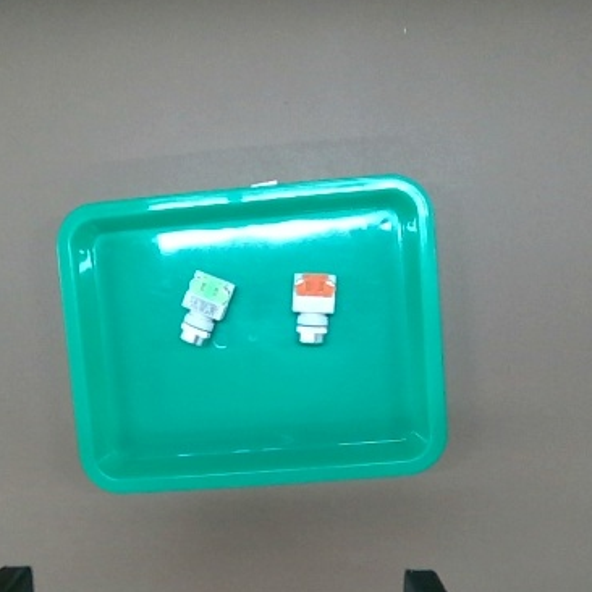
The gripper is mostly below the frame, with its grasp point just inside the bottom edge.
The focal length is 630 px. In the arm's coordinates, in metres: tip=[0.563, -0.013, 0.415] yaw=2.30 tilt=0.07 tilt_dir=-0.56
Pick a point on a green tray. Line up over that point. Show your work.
Green tray: pixel (249, 408)
Spot straight below the gripper: (281, 364)
Gap right in the image ≈ -0.030 m
Gap up in the image ≈ -0.041 m
Image right, in the arm's axes = (cos(yaw), sin(yaw)) = (cos(2.30), sin(2.30)) = (-0.666, 0.746)
Image up, in the arm's axes = (-sin(yaw), cos(yaw)) = (-0.746, -0.666)
Move = gap right × image right + gap up × image up = -0.030 × (-0.666, 0.746) + (-0.041) × (-0.746, -0.666) = (0.051, 0.005) m
Target = tip + move = (0.563, -0.013) + (0.051, 0.005) = (0.614, -0.008) m
Length of the move = √(0.051² + 0.005²) = 0.051 m
Lined up to begin with (within 0.02 m)? 0.051 ≥ 0.02, so no
